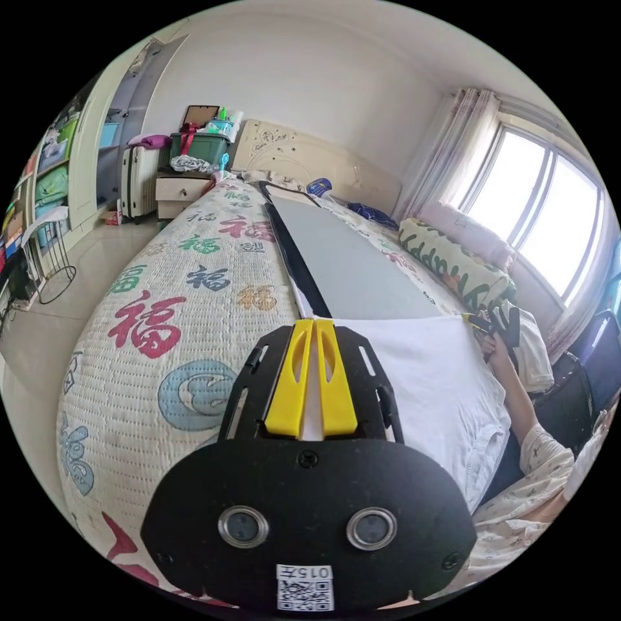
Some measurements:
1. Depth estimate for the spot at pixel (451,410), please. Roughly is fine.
0.34 m or so.
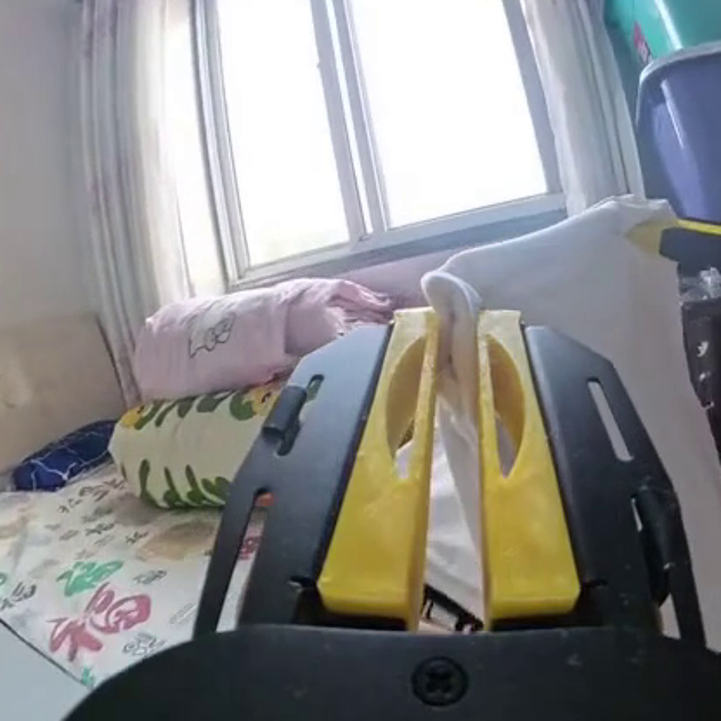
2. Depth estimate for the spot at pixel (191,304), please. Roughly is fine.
1.96 m or so.
